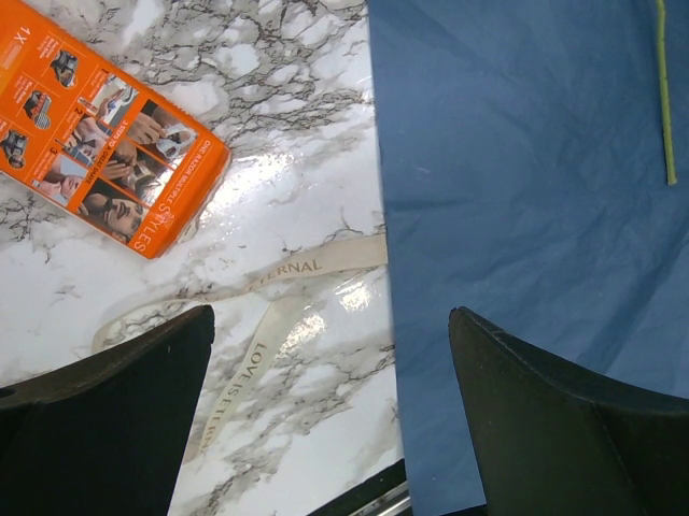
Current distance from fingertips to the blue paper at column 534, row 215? 27.6 cm.
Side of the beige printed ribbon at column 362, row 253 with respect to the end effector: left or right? Right.
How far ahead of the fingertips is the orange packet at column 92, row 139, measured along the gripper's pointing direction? 16.4 cm.
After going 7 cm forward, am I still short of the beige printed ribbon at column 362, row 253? Yes.
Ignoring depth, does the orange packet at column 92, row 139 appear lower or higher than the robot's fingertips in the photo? Higher.
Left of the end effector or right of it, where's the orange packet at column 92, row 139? Left.
